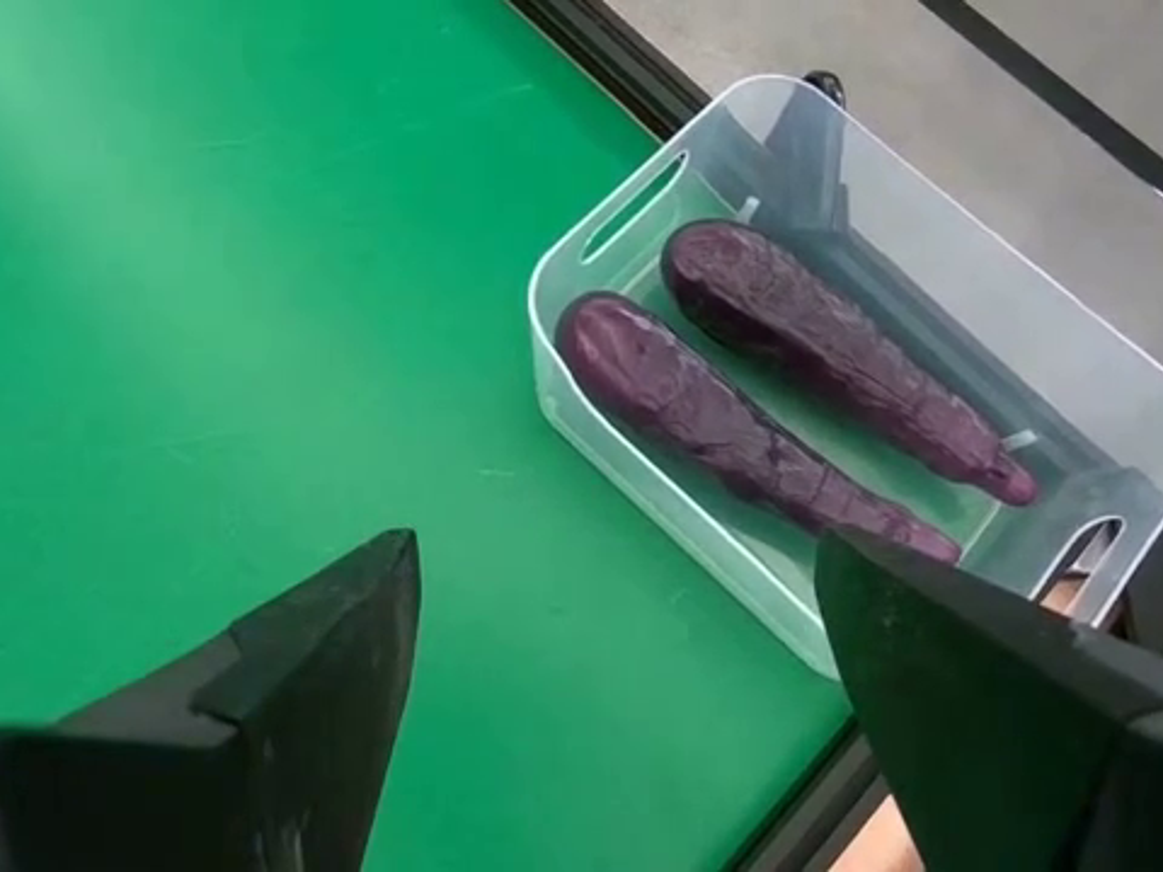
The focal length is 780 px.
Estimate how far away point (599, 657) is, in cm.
29.4
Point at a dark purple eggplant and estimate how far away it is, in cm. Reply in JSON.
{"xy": [752, 294], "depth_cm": 29.5}
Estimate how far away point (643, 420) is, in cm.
28.2
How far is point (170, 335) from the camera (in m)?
0.32
